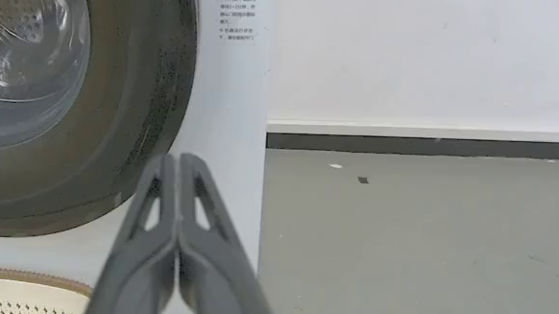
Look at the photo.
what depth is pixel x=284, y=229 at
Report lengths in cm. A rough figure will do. approximately 87 centimetres
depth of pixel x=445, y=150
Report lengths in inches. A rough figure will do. approximately 42 inches
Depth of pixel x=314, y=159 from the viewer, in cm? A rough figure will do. approximately 106 centimetres
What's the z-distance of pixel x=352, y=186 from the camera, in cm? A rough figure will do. approximately 99 centimetres
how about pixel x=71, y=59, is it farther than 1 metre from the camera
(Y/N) N
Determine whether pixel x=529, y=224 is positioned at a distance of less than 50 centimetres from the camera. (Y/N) N
